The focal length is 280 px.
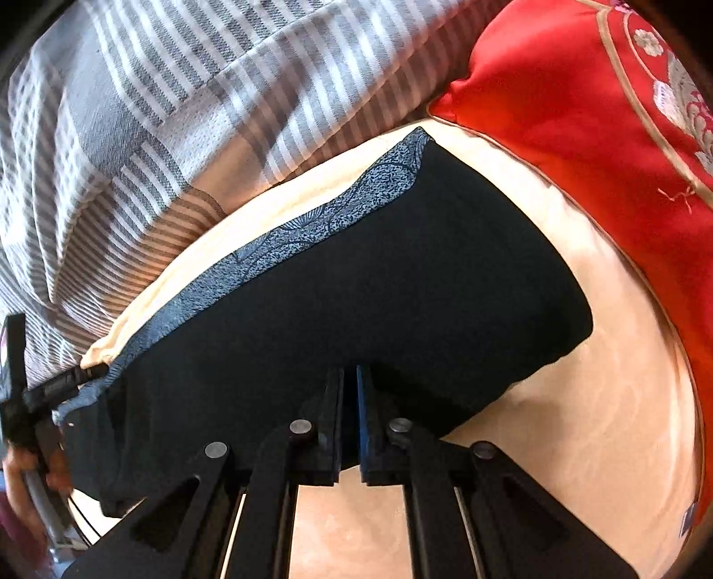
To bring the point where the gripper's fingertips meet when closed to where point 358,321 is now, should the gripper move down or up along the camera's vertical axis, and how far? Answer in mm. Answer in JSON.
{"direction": "up", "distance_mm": 29}

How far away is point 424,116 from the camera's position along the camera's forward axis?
7.05 inches

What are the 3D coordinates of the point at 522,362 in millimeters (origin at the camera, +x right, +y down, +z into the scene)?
(69, 24, 94)

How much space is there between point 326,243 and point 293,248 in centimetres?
2.1

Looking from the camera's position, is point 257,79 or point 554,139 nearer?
point 554,139

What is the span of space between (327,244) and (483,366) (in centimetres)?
9.9

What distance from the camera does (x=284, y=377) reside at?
13.1cm

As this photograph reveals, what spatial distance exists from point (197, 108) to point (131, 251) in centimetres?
16.1

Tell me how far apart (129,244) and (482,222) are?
0.288 metres

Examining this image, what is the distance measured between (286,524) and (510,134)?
20.8 centimetres

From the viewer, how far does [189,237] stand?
0.750 ft

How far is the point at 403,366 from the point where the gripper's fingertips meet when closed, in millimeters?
29

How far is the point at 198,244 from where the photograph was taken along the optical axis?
0.764 feet

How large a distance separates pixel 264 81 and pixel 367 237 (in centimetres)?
12.9

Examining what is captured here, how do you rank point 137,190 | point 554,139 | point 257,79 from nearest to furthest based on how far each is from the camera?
point 554,139
point 257,79
point 137,190

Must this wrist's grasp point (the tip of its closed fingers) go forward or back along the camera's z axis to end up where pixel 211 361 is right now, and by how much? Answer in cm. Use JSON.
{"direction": "forward", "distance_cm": 2.5}

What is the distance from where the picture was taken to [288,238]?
0.516 feet

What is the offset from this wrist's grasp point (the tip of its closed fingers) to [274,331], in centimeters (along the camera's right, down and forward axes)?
(-4.2, -2.2, 1.3)

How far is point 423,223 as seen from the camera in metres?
0.126

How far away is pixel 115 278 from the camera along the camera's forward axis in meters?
0.229

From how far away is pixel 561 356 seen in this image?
8.8 cm

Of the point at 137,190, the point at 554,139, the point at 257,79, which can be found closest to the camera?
the point at 554,139

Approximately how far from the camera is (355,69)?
12.8 centimetres

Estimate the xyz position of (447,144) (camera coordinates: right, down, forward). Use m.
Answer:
(0.066, -0.108, 0.156)

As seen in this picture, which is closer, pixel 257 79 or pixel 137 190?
pixel 257 79

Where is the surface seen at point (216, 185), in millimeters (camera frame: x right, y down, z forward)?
(-110, -97, 190)

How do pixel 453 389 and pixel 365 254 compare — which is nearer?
pixel 453 389
